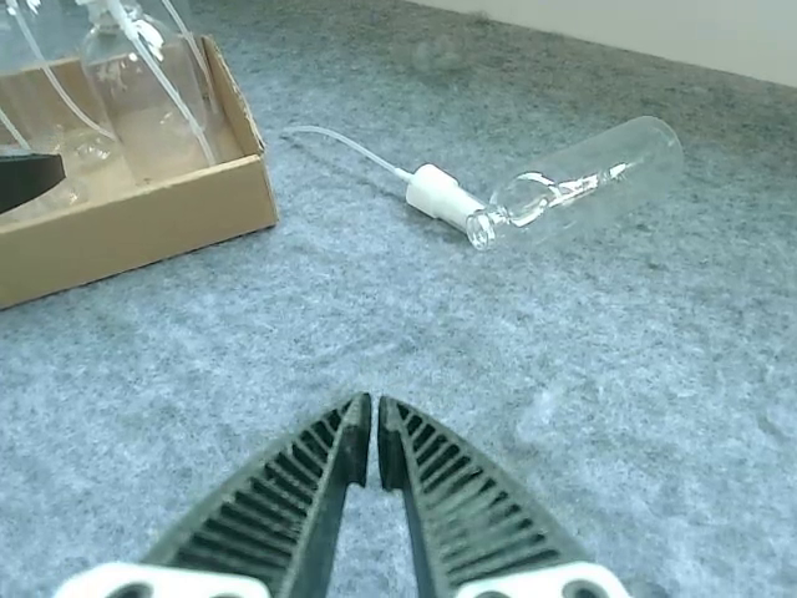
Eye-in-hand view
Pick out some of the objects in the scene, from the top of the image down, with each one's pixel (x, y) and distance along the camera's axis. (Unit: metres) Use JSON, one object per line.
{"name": "clear glass bottle", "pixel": [30, 126], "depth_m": 0.326}
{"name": "clear glass bottle", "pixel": [158, 142], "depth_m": 0.258}
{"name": "clear glass bottle", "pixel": [604, 177], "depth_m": 0.308}
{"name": "brown cardboard box", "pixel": [122, 229], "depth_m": 0.248}

